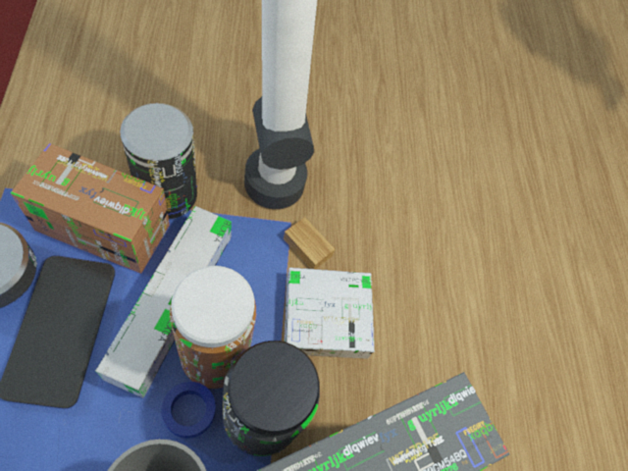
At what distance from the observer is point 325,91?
0.725m

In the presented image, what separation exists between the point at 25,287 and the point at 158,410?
0.587 ft

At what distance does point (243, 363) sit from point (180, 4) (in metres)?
0.558

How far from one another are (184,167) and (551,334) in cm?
43.7

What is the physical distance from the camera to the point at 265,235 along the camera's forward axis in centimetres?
61.5

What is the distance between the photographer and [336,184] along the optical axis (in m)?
0.660

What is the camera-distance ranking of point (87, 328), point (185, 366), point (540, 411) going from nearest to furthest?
point (185, 366), point (87, 328), point (540, 411)

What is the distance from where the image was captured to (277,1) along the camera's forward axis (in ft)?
1.285

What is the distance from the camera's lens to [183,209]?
59.7 cm

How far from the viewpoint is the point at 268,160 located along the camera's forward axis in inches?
21.51

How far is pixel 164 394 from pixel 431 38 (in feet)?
1.997

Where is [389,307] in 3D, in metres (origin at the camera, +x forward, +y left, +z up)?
(0.598, -0.082, -0.079)

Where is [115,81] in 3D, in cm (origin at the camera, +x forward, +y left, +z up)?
(68.1, 24.7, 19.1)

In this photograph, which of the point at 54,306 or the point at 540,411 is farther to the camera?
the point at 540,411

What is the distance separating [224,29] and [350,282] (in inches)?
15.99

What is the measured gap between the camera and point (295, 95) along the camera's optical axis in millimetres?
482

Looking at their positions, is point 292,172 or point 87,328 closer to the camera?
point 87,328

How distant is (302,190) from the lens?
2.062 feet

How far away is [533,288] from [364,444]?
397mm

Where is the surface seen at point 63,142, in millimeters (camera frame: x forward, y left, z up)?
(631, 288, 107)

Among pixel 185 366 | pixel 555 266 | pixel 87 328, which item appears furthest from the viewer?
pixel 555 266

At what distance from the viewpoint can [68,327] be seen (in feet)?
1.735
